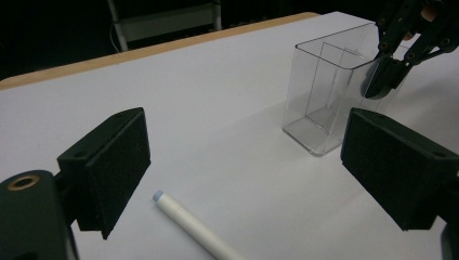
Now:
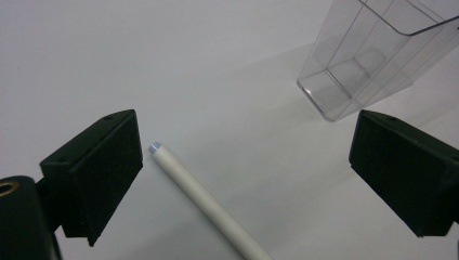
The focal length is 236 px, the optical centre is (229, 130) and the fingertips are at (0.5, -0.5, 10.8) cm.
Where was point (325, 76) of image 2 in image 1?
[306, 121]
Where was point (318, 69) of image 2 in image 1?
[299, 117]
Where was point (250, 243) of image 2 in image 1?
out of view
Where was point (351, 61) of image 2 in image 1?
[325, 108]
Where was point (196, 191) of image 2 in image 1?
[197, 229]
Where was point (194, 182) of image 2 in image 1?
[196, 221]
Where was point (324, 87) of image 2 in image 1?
[306, 130]
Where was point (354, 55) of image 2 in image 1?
[326, 103]
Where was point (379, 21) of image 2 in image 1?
[337, 69]
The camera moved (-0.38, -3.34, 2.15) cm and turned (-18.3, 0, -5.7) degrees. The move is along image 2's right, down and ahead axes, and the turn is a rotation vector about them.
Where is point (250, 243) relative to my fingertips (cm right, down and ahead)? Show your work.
Match in image 1: out of view, so can't triangulate
Estimated depth ~ 16.8 cm
Right of the camera = (x - centre x) * depth / focal length = (250 - 229) * 16.8 / 236 = 1.5 cm
Down from the camera = (y - centre y) * depth / focal length = (243 - 130) * 16.8 / 236 = 8.0 cm
From the fingertips = (right, down, depth) - fingertips = (1.5, 8.0, 16.8) - (0.5, -0.5, 10.8) = (1.0, 8.5, 6.0) cm
Between the fingers? no
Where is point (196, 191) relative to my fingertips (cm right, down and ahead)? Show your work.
Match in image 1: (197, 229)
Lens distortion: small
Corrected for the turn = (197, 229) rotated by (18.3, 0, 5.7) degrees = (194, 145)
Disparity in y = 145 - 191 = -46 px
Pixels from centre = 145 - 130 = 15 px
Depth = (focal length * move down - pixels from centre * move ahead) / disparity = (236 * (-3.34) - 15 * 2.15) / (-46) = (-788.24 - 32.25) / (-46) = -820.49 / (-46) = 17.8 cm
Right of the camera = (x - centre x) * depth / focal length = (196 - 229) * 17.8 / 236 = -2.5 cm
Down from the camera = (y - centre y) * depth / focal length = (191 - 130) * 17.8 / 236 = 4.6 cm
From the fingertips = (right, down, depth) - fingertips = (-2.5, 4.6, 17.8) - (0.5, -0.5, 10.8) = (-3.0, 5.1, 7.0) cm
Between the fingers? no
